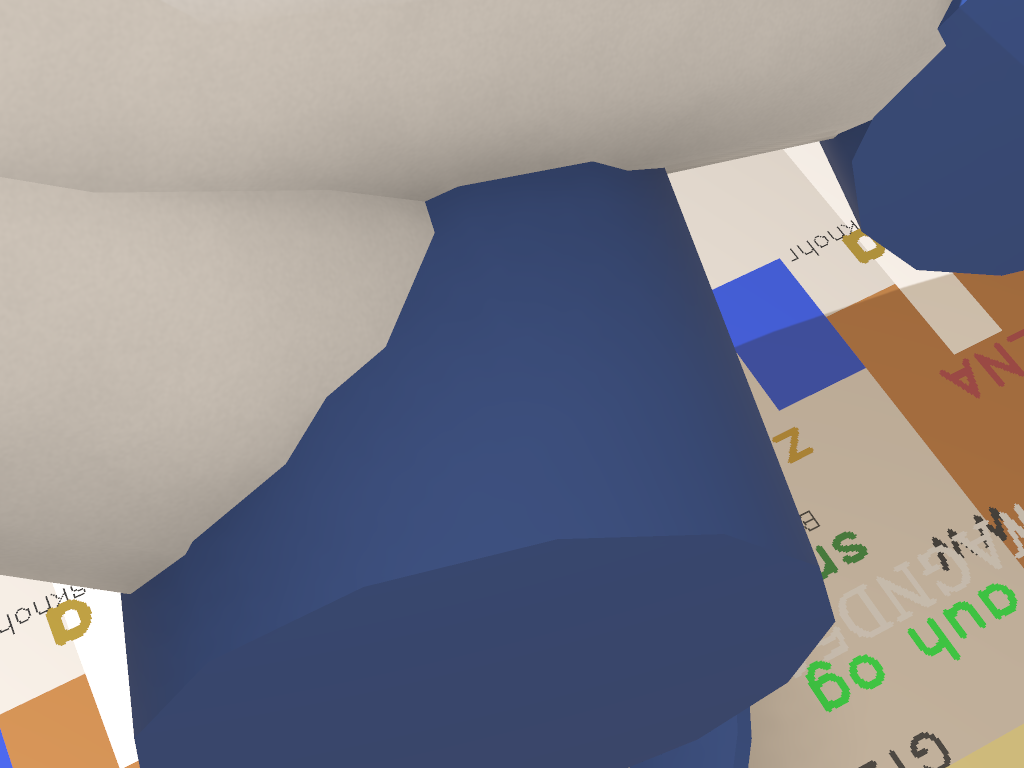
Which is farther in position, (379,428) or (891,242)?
(891,242)

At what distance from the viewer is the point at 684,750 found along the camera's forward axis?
0.374 m

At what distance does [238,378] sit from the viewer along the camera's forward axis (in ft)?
0.573

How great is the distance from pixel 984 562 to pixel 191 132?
1.107 feet

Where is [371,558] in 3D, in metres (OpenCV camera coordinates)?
(-0.017, 0.021, 0.171)

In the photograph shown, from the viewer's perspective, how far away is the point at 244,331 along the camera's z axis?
0.568 feet

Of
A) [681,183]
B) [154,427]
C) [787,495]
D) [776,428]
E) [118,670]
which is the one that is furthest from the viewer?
[681,183]

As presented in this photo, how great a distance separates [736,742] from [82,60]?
27.9 centimetres

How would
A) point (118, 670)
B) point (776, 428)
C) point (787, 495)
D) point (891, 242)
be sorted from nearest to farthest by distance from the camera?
point (787, 495) < point (891, 242) < point (118, 670) < point (776, 428)

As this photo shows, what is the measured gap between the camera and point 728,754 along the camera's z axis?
373 millimetres

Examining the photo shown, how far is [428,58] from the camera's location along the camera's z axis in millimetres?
178

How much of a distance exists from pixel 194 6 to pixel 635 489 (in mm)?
78

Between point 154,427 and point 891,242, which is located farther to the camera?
point 891,242

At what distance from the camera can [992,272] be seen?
309 mm

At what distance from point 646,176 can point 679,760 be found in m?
0.197

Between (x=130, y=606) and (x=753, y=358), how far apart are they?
0.313 meters

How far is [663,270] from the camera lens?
8.37 inches

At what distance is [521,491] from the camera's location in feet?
0.572

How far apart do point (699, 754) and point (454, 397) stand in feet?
0.727

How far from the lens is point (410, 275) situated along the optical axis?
19.2 cm

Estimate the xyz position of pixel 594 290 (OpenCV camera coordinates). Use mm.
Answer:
(12, -13, 198)

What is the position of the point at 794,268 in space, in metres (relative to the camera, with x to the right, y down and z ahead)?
(0.099, -0.041, 0.497)

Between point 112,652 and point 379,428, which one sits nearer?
point 379,428
